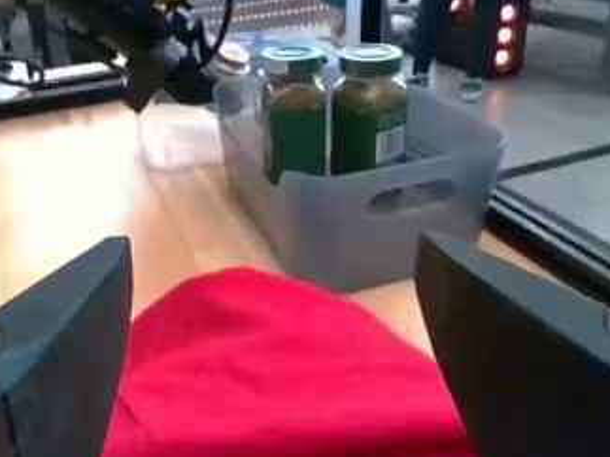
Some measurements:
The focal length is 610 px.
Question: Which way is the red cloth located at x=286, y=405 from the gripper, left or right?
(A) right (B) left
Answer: (A)

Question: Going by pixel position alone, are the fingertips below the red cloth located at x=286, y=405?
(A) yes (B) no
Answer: (B)

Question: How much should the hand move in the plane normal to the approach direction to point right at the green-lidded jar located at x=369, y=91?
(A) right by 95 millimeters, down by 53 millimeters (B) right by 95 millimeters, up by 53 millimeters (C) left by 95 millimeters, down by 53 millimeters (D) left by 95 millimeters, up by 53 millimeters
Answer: (A)

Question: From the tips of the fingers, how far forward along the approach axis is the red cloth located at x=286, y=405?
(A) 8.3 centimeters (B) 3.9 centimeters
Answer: (A)

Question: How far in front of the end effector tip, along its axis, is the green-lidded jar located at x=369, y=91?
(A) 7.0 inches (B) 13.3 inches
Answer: (B)

